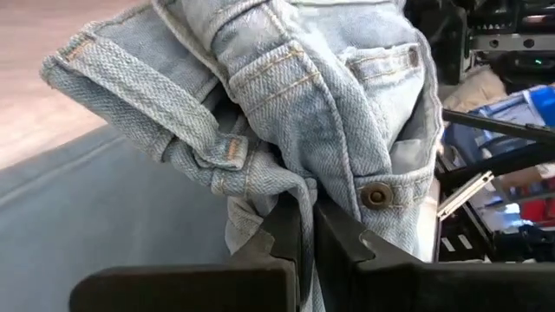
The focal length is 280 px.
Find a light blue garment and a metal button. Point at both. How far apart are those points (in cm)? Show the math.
Light blue garment: at (321, 63), depth ~ 8.9 cm
Metal button: at (376, 194), depth ~ 9.7 cm
Difference across the image ~ 4.7 cm
Depth difference = 9.7 - 8.9 = 0.8 cm
Total distance = sqrt(difference across the image**2 + depth difference**2) = sqrt(4.7**2 + 0.8**2) = 4.8 cm
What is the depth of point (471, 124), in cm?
56.4
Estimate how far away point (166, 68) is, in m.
0.098
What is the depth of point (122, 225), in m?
0.205
